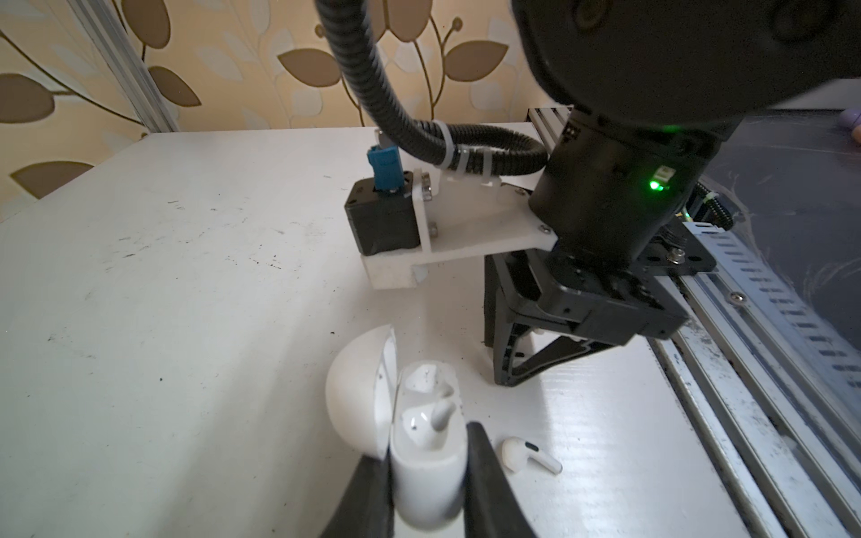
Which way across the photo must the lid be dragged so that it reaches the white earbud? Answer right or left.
right
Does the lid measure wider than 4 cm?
no
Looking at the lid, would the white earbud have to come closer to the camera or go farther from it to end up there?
closer
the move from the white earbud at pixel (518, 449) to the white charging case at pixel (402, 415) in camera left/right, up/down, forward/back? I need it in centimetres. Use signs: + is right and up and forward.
-5.8, +6.0, -9.2
